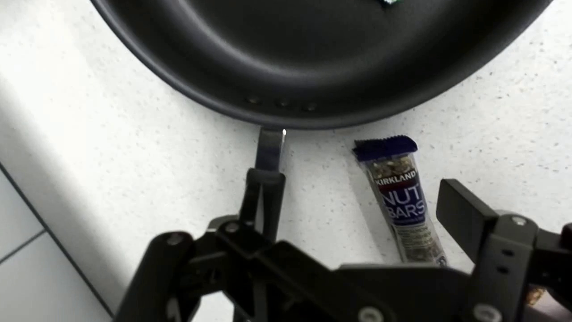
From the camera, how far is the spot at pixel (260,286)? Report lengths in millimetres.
94
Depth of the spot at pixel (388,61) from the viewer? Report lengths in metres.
0.220
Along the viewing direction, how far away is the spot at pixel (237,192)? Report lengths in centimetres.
30.8
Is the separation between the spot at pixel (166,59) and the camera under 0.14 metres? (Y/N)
N
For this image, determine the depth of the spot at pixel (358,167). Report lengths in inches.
10.7
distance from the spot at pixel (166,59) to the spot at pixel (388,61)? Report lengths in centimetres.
14.7
